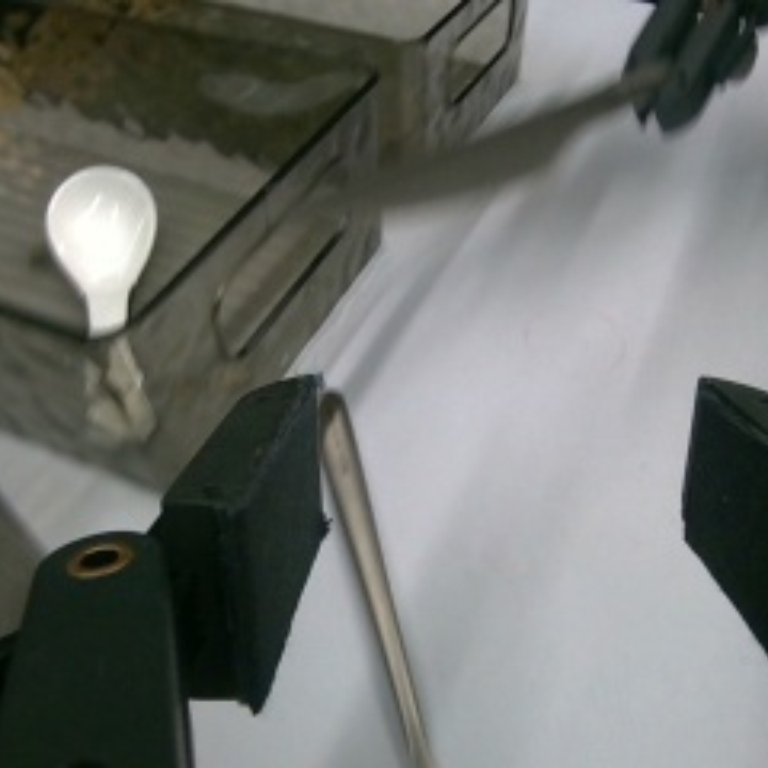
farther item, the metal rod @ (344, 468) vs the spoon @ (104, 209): spoon
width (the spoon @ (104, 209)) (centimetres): 4.0
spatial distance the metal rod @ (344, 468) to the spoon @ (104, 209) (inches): 6.3
